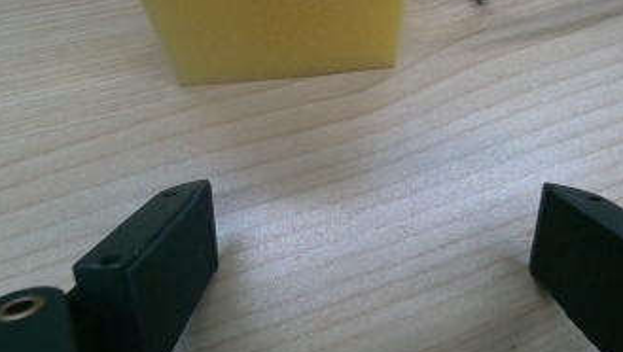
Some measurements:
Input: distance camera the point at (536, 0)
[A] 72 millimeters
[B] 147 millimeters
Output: [B]
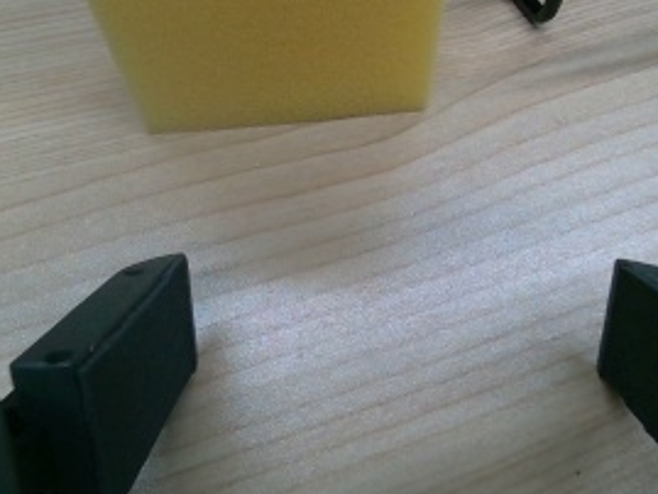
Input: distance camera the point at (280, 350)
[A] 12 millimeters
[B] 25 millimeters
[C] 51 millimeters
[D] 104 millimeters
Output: [D]
